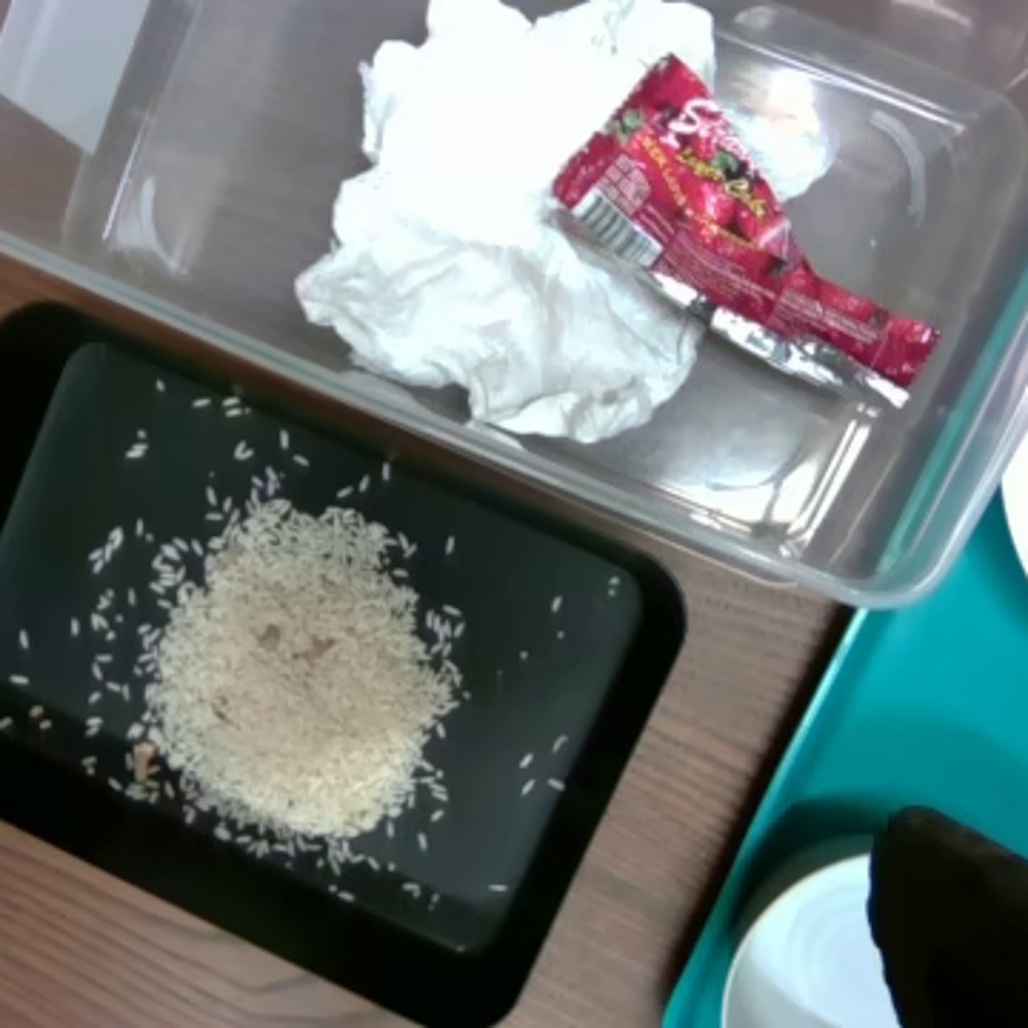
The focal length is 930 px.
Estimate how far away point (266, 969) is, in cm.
38.0
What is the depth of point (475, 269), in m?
0.33
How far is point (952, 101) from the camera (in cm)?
32.4
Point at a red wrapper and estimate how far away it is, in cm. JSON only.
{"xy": [663, 189], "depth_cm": 31.2}
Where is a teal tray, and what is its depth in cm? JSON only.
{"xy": [966, 723], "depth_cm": 33.7}
